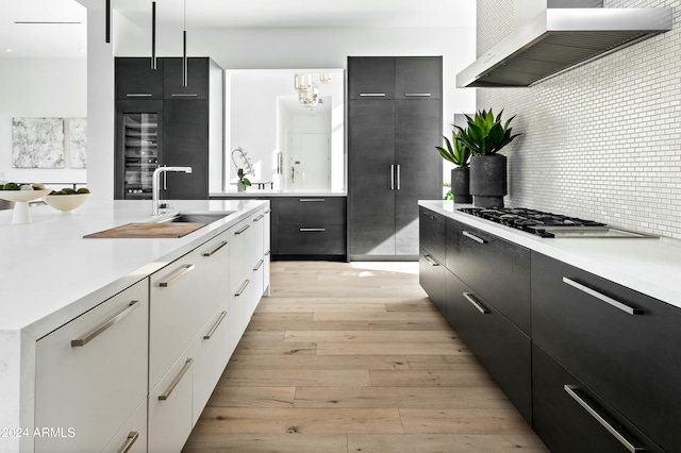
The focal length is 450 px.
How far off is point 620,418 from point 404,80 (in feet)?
15.3

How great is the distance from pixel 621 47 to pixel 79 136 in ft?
28.1

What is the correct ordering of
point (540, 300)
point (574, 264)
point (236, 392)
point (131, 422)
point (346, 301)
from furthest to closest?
point (346, 301), point (236, 392), point (540, 300), point (574, 264), point (131, 422)

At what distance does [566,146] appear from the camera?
2.43m

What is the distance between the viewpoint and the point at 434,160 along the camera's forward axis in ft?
17.2

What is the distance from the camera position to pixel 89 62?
5.45 meters

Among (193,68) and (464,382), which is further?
(193,68)

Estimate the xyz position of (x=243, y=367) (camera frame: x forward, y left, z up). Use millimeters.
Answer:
(2334, 500, -723)

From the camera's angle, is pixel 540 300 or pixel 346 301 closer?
pixel 540 300

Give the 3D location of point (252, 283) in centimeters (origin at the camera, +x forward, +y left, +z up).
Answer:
(288, 56, -36)

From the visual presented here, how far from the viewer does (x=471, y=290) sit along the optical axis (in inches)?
92.5

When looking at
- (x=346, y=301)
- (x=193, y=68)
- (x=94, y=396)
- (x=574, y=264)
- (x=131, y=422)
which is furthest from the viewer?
(x=193, y=68)

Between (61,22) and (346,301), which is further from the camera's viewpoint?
(61,22)

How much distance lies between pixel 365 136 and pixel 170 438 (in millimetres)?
4362

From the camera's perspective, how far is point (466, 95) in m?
5.89

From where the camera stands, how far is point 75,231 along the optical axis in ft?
5.53

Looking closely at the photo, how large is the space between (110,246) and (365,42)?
16.9ft

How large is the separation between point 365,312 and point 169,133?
331cm

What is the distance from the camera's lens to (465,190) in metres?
3.60

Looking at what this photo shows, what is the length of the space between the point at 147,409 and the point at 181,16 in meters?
5.44

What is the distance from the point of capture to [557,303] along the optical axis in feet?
4.57

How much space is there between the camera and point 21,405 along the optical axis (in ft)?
2.10

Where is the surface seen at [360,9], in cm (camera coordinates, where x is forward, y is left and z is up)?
(519, -22, 248)
